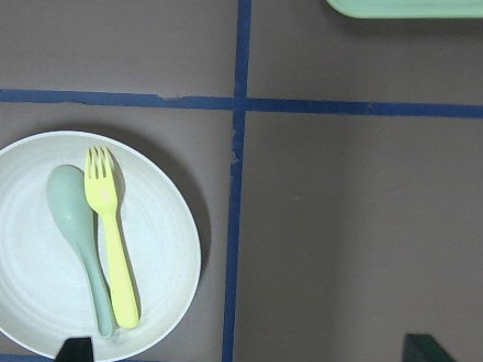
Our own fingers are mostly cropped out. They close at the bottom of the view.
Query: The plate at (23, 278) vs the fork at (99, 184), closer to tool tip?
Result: fork
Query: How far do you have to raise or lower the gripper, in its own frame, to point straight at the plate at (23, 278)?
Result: down: 2.7 inches
